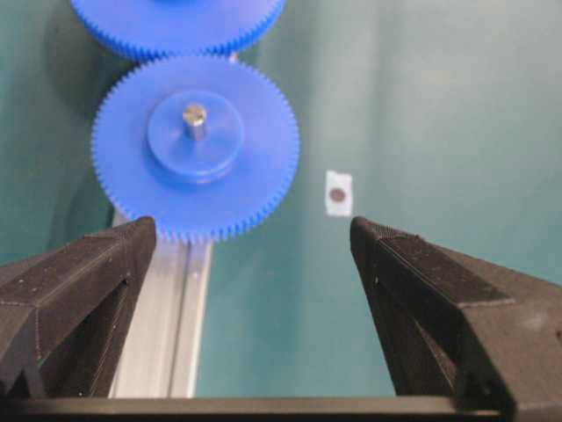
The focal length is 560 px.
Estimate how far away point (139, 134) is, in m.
0.333
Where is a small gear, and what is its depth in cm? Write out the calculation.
Position in the image: (141, 30)
Edges: (89, 30), (266, 30)
Apparent span = 266 - 89 = 177 px
Real span ≈ 11.8 cm
Distance from the camera = focal length × real span / apparent span = 560 × 11.8 / 177 = 37.3 cm
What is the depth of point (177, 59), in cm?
35.5
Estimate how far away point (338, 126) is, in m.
0.411
